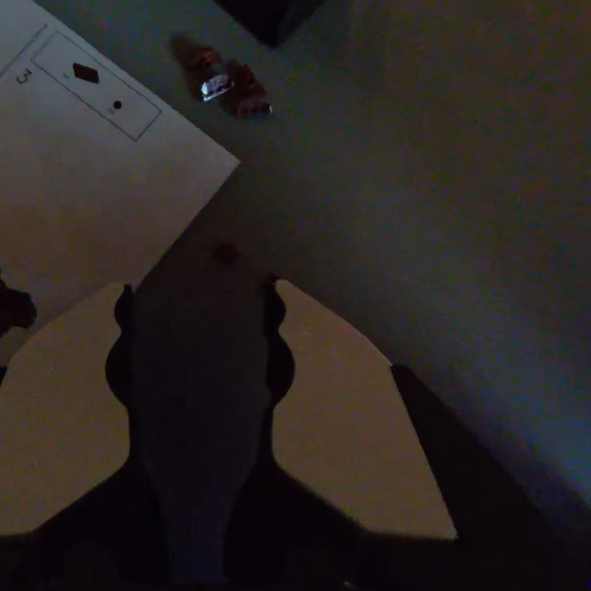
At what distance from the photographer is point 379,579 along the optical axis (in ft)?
0.203

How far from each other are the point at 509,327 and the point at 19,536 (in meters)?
0.194

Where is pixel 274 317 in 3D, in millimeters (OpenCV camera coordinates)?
(-7, 7, 122)

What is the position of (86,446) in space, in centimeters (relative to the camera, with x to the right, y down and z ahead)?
(-3.5, 2.6, 6.7)

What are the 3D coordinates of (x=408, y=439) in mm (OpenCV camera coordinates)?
(18, 25, 81)

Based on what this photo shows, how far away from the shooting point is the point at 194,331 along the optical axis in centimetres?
16.4

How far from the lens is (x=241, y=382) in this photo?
165 millimetres

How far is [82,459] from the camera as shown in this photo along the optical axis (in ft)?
0.213

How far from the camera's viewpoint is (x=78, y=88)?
0.554ft

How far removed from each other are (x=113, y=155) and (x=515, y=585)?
0.174 meters

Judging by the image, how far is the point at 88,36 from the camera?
6.87 inches

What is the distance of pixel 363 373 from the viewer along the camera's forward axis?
9.5cm

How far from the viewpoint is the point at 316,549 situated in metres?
0.060

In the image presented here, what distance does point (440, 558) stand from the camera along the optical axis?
63 millimetres
